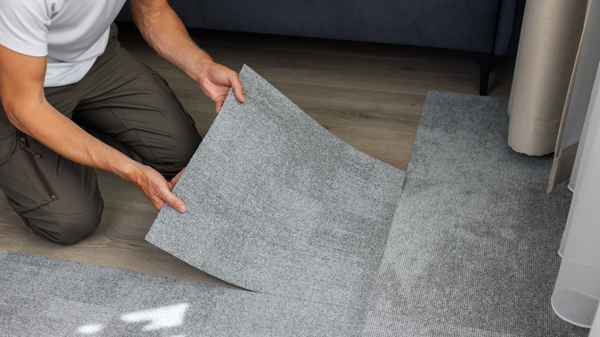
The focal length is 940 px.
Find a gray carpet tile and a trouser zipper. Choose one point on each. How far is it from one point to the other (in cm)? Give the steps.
Gray carpet tile: pixel (282, 205), depth ≈ 206.4 cm
Trouser zipper: pixel (35, 165), depth ≈ 208.8 cm
Difference in the image plane ≈ 55.7 cm
Depth difference = 208.8 − 206.4 = 2.4 cm
Total distance = √(difference in the image plane² + depth difference²) = √(55.7² + 2.4²) = 55.8 cm
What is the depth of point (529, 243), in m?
2.04
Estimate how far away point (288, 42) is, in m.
3.03
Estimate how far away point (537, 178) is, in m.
2.25
